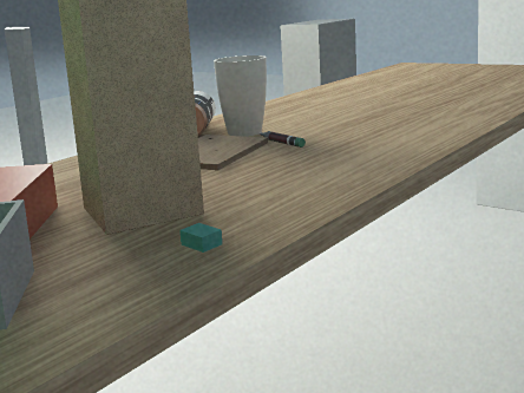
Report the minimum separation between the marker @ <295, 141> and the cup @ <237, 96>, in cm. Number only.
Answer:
2.3
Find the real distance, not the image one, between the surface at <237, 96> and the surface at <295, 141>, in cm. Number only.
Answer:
14.1
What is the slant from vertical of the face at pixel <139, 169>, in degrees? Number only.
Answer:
0
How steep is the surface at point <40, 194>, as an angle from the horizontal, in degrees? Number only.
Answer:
90
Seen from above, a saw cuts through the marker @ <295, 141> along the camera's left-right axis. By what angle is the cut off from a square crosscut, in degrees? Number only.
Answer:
37
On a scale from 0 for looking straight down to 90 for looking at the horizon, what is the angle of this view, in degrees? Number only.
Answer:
72
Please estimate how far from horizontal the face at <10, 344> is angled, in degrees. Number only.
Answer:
0
